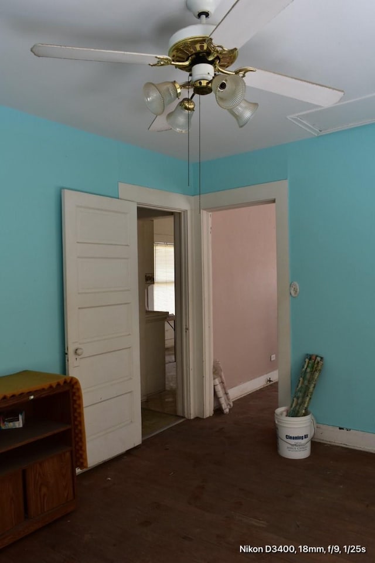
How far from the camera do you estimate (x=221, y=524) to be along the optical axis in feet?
8.48

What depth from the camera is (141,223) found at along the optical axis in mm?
5555

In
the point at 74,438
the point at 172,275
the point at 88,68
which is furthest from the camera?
the point at 172,275

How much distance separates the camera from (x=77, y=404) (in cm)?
288

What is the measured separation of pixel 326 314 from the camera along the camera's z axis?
12.2 ft

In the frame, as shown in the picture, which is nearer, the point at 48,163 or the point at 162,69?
the point at 162,69

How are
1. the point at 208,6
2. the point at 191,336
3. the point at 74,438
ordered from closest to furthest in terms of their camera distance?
the point at 208,6 → the point at 74,438 → the point at 191,336

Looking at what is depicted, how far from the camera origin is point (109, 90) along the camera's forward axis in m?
2.69

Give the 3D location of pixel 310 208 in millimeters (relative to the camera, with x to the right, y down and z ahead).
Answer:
(1065, -633, 3793)

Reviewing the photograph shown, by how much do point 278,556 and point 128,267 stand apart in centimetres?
234

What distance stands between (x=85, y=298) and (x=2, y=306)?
0.64 m

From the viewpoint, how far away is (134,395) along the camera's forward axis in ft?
12.4

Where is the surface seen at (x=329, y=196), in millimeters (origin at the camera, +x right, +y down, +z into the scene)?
(1195, -715, 3691)

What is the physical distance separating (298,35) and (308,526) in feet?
8.73

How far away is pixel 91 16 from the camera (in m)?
1.94

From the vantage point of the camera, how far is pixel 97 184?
3.58 meters

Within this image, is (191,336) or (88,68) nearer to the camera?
(88,68)

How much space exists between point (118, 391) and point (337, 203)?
7.87 ft

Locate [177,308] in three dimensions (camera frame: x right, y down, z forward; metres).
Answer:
(-0.10, 0.28, 4.57)

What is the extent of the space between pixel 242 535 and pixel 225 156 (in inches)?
127

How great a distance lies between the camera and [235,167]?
425 centimetres

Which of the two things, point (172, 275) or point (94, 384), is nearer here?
point (94, 384)

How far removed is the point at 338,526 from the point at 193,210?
3059mm
